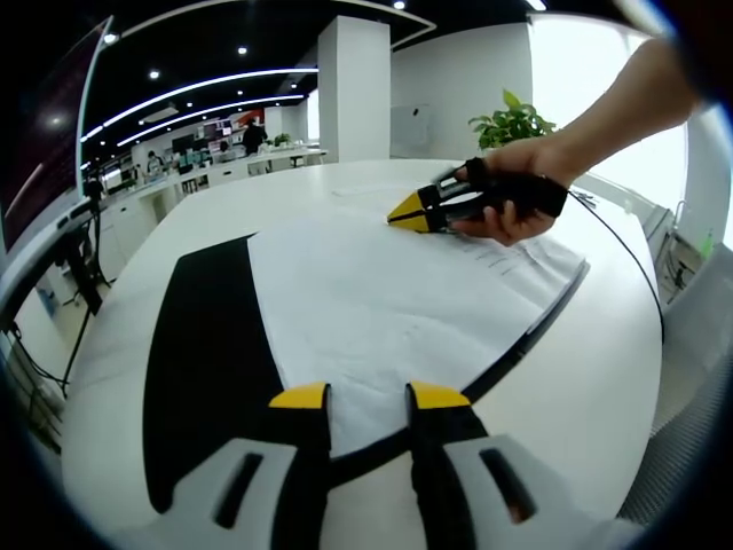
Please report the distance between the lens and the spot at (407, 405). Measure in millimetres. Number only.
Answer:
105
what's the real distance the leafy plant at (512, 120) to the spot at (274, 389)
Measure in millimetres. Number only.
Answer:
1026
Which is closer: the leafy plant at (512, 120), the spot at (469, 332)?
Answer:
spot at (469, 332)
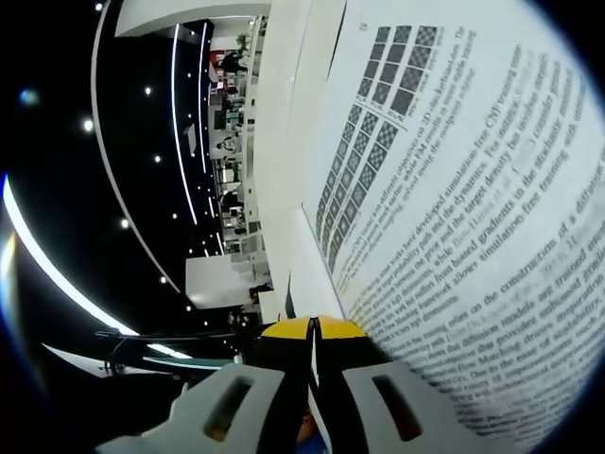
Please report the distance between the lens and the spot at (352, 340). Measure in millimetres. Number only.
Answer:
84
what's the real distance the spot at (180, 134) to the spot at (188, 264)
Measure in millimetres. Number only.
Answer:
3479
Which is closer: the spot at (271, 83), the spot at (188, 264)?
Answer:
spot at (271, 83)
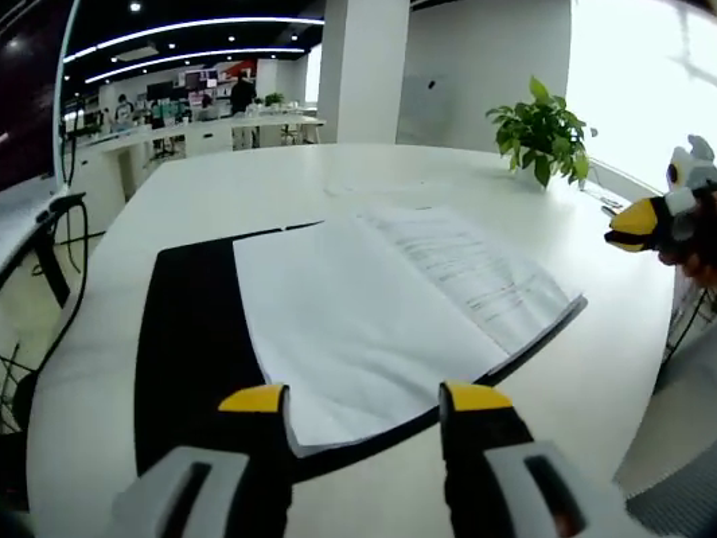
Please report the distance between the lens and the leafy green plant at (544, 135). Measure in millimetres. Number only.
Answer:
689
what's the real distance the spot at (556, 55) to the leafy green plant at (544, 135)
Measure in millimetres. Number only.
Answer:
2110
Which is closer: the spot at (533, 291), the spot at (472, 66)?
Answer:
spot at (533, 291)
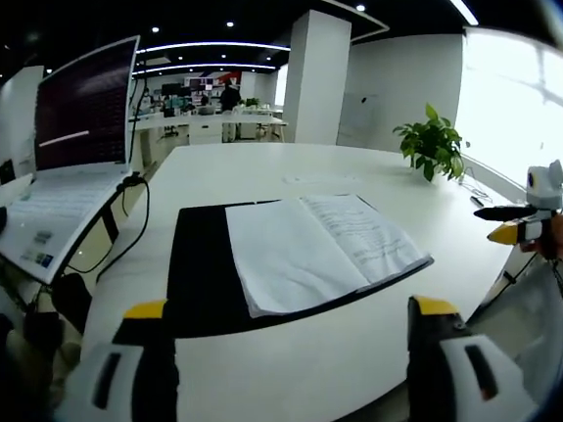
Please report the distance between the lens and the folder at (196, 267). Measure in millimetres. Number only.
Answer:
304
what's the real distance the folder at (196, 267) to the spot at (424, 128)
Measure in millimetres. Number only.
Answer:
1064
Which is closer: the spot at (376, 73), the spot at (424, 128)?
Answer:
spot at (424, 128)
